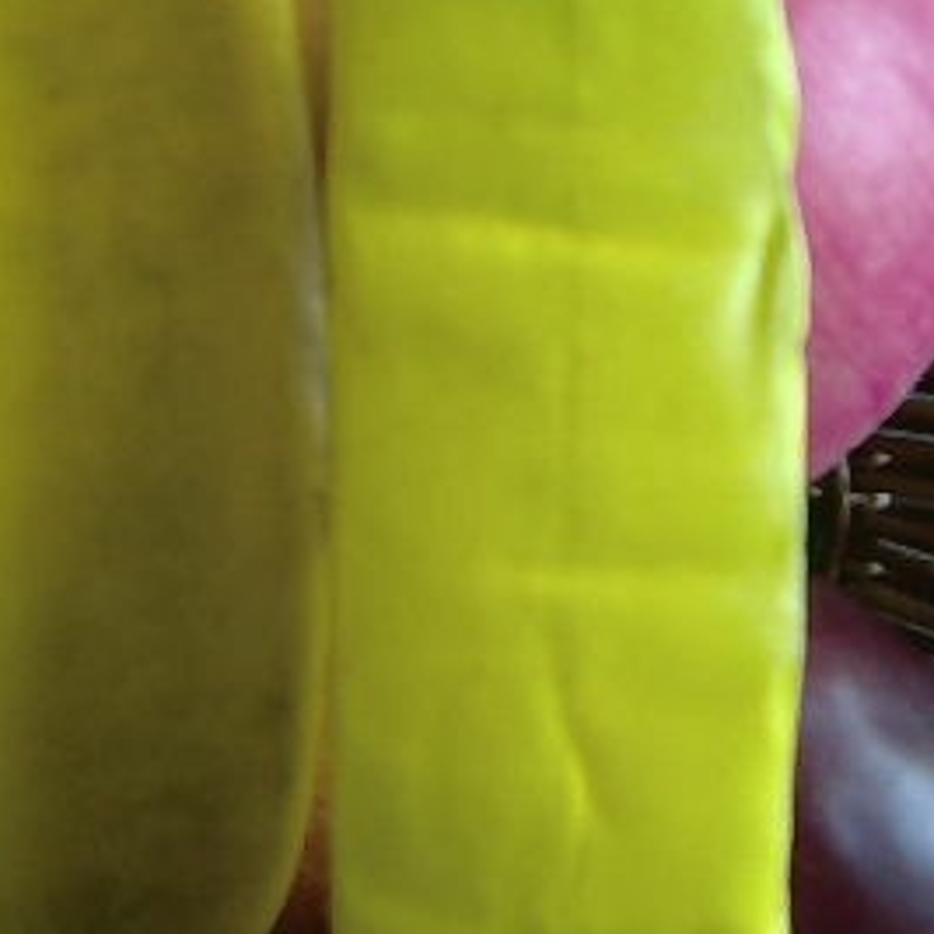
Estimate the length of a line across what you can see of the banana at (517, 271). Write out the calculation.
Actual size ≈ 3.1 cm
Opposite edges: (330, 271), (806, 271)
Size in pixels = 806 - 330 = 476 px
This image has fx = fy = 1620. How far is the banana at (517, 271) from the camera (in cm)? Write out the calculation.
Depth = focal length * actual size / size in pixels = 1620 * 3.1 / 476 = 10.6 cm
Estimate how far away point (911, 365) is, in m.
0.161
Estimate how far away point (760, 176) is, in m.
0.101
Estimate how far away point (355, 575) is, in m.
0.105
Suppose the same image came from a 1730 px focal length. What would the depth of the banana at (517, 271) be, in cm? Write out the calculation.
Depth = focal length * actual size / size in pixels = 1730 * 3.1 / 476 = 11.3 cm
